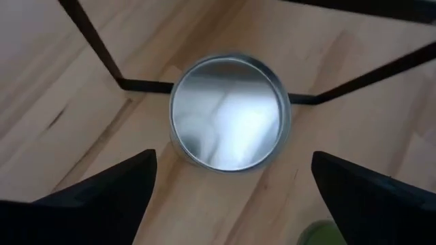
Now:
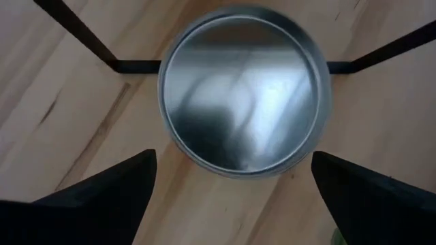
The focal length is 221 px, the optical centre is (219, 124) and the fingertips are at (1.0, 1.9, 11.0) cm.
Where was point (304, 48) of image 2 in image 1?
[274, 85]
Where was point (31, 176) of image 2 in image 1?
[33, 176]
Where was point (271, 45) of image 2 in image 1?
[251, 81]
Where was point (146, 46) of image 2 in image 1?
[150, 69]
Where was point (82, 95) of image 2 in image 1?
[88, 106]
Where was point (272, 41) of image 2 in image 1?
[252, 78]
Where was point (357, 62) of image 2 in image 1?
[320, 96]
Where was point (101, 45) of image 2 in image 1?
[113, 64]
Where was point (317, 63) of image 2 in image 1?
[283, 96]
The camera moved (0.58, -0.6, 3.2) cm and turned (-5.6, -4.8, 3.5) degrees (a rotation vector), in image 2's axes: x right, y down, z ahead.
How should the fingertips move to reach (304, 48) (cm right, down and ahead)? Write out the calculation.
Match in image 1: (274, 85)
Lens distortion: small
Corrected for the turn = (274, 85) rotated by (5.6, 4.8, -3.5) degrees = (292, 57)
Parallax in x = 292 − 304 = -12 px
Pixels from centre = 292 − 219 = 73 px
Depth = (focal length × move right − pixels from centre × move ahead) ÷ parallax = (221 × 0.58 − 73 × 3.2) ÷ (-12) = (128.18 − 233.6) ÷ (-12) = -105.42 ÷ (-12) = 8.8 cm
Right of the camera = (x − centre x) × depth ÷ focal length = (304 − 219) × 8.8 ÷ 221 = 3.4 cm
Down from the camera = (y − centre y) × depth ÷ focal length = (48 − 124) × 8.8 ÷ 221 = -3.0 cm
Offset = (right, down, depth) − fingertips = (3.4, -3.0, 8.8) − (1.0, 1.9, 11.0) = (2.4, -4.9, -2.2) cm
Between the fingers? no
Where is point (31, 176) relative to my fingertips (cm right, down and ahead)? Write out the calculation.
Match in image 1: (33, 176)
Lens distortion: small
Corrected for the turn = (33, 176) rotated by (5.6, 4.8, -3.5) degrees = (68, 161)
Parallax in x = 68 − 31 = 37 px
Pixels from centre = 68 − 219 = -151 px
Depth = (focal length × move right − pixels from centre × move ahead) ÷ parallax = (221 × 0.58 − (-151) × 3.2) ÷ 37 = (128.18 − (-483.2)) ÷ 37 = 611.38 ÷ 37 = 16.5 cm
Right of the camera ≈ -14.2 cm
Down from the camera ≈ 3.9 cm
Offset = (right, down, depth) − fingertips = (-14.2, 3.9, 16.5) − (1.0, 1.9, 11.0) = (-15.2, 2.0, 5.5) cm
Between the fingers? no
